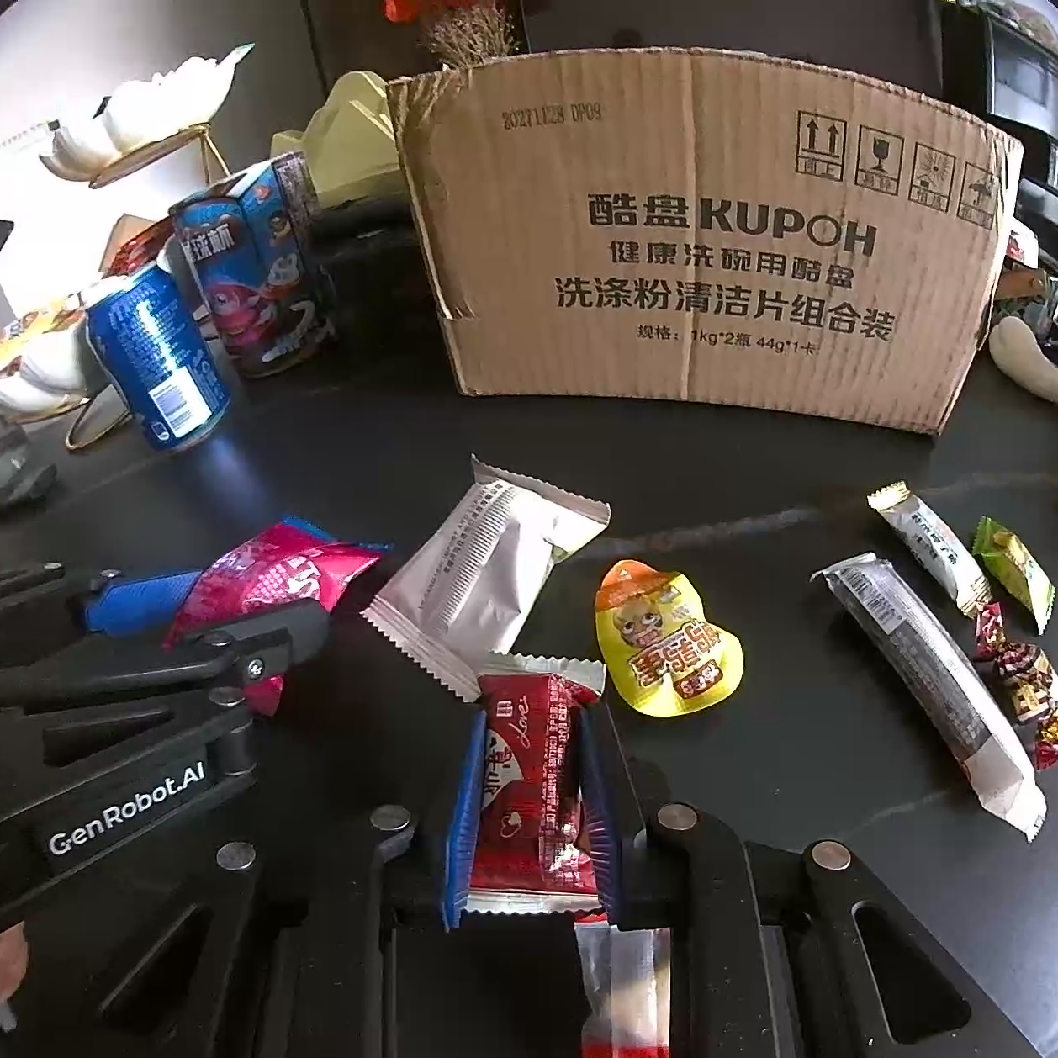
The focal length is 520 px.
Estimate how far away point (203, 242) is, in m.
0.213
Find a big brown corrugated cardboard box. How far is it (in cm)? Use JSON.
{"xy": [710, 253], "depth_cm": 15.1}
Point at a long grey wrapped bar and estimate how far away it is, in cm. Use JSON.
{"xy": [928, 682], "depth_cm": 11.2}
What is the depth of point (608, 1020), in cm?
8.4
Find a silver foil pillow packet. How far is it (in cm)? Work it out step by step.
Pixel: (483, 564)
Opposite edges: (415, 661), (549, 484)
Apparent span = √((549 − 415)² + (661 − 484)²) = 222 px
Physical span ≈ 6.7 cm
Distance from the camera = focal length × physical span ÷ apparent span = 520 × 6.7 ÷ 222 = 15.7 cm
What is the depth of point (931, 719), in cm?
11.2
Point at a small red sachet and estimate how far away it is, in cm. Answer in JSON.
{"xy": [529, 783], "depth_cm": 10.5}
